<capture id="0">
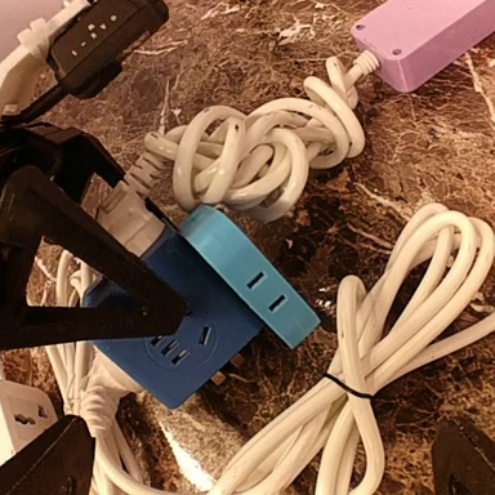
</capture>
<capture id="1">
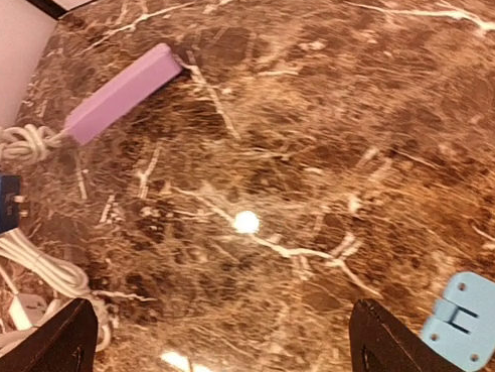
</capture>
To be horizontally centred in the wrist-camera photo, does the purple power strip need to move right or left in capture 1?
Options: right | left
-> right
